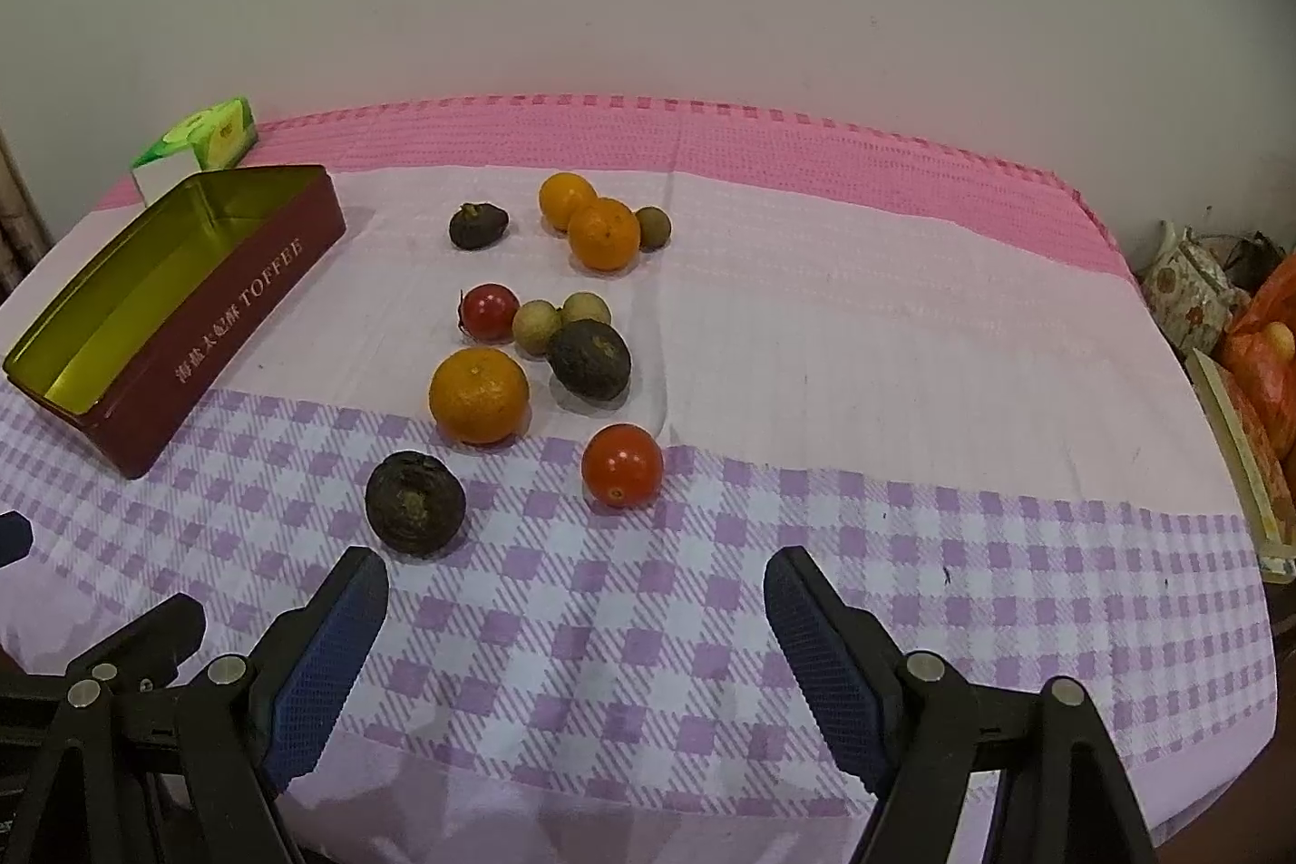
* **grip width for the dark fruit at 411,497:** 1.5 inches
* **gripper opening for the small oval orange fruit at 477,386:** 1.6 inches
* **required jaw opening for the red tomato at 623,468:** 1.2 inches
